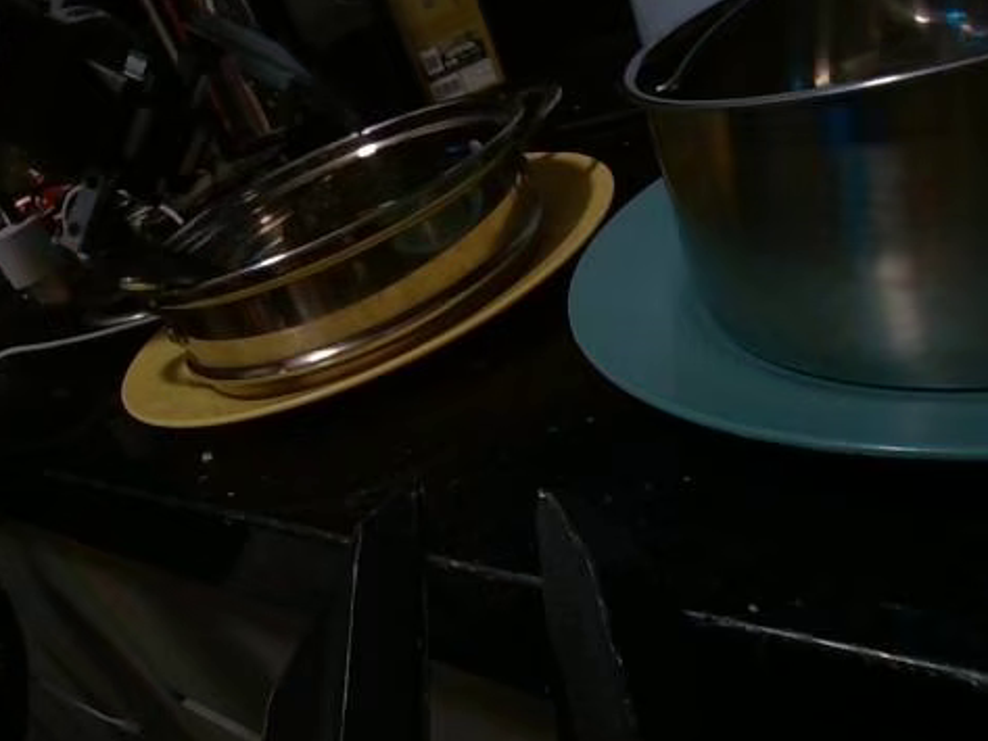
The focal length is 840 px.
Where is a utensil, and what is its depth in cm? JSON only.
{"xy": [385, 232], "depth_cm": 26.9}
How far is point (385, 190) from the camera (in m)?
0.368
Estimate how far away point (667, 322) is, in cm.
21.5
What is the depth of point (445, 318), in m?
0.280
